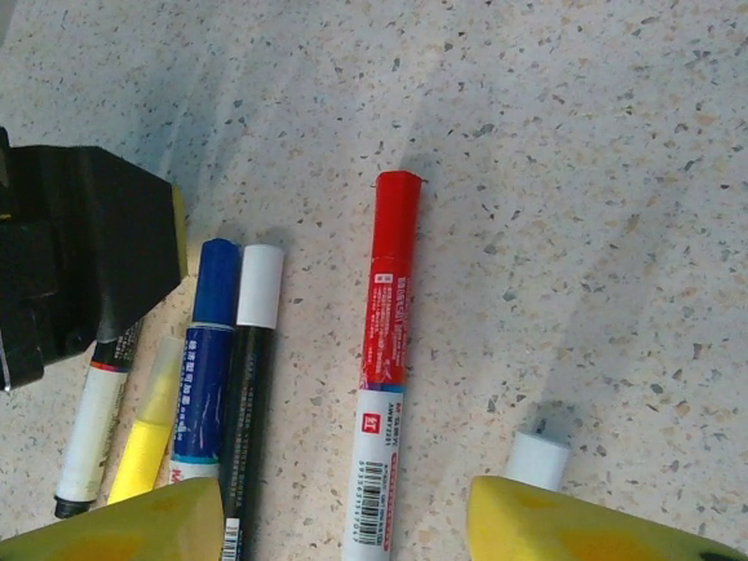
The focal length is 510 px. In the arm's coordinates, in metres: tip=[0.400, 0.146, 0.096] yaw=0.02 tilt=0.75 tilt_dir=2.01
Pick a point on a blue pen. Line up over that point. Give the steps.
Blue pen: pixel (203, 378)
Where the gripper would land: (430, 467)
Offset right in the picture ≈ -0.078 m
Offset up in the picture ≈ 0.032 m
Picture right, in the arm's axes = (cos(yaw), sin(yaw)) = (cos(0.02), sin(0.02)) = (1.000, 0.020)
Picture up, in the arm's axes = (-sin(yaw), cos(yaw)) = (-0.020, 1.000)
Move = offset right * picture right + offset up * picture up = -0.078 * (1.000, 0.020) + 0.032 * (-0.020, 1.000) = (-0.079, 0.030) m
Target = tip + move = (0.400, 0.146) + (-0.079, 0.030) = (0.321, 0.176) m
Distance to move = sqrt((-0.079)^2 + 0.030^2) = 0.085 m
Lined up before the move (within 0.02 m)? 0.085 >= 0.02, so no
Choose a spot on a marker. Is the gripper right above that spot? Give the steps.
Marker: pixel (367, 537)
Where the gripper would land: (430, 467)
Offset right in the picture ≈ -0.018 m
Offset up in the picture ≈ -0.021 m
Picture right, in the arm's axes = (cos(yaw), sin(yaw)) = (cos(0.02), sin(0.02)) = (1.000, 0.020)
Picture up, in the arm's axes = (-sin(yaw), cos(yaw)) = (-0.020, 1.000)
Move = offset right * picture right + offset up * picture up = -0.018 * (1.000, 0.020) + (-0.021) * (-0.020, 1.000) = (-0.018, -0.021) m
Target = tip + move = (0.400, 0.146) + (-0.018, -0.021) = (0.382, 0.125) m
Distance to move = sqrt((-0.018)^2 + (-0.021)^2) = 0.028 m
Lined up (within 0.02 m)? 0.028 >= 0.02, so no
